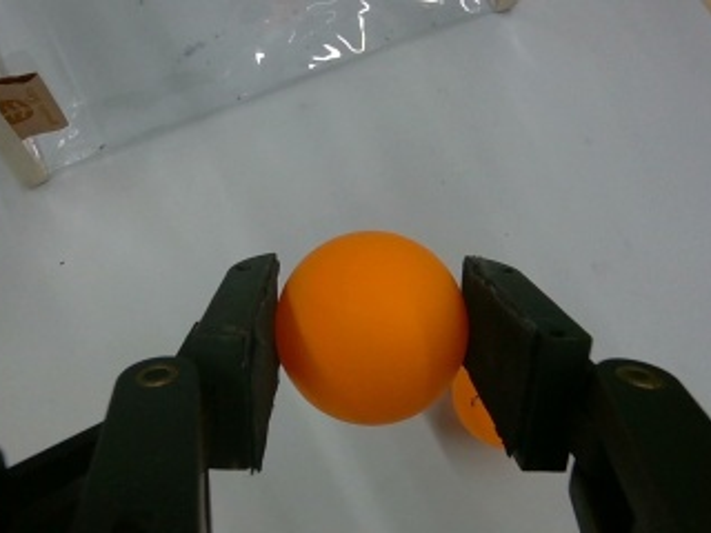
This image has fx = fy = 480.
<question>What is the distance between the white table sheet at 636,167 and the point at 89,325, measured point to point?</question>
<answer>Approx. 10.1 in.</answer>
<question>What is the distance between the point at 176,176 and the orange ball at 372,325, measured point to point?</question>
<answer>Approx. 6.3 in.</answer>
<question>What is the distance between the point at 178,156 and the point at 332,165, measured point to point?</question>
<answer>Approx. 2.7 in.</answer>
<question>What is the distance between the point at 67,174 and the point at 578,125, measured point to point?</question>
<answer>Approx. 9.3 in.</answer>
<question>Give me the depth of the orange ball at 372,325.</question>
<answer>Approx. 3.1 in.</answer>
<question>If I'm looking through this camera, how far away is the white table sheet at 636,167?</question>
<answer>Approx. 9.3 in.</answer>
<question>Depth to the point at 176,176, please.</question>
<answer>Approx. 8.1 in.</answer>
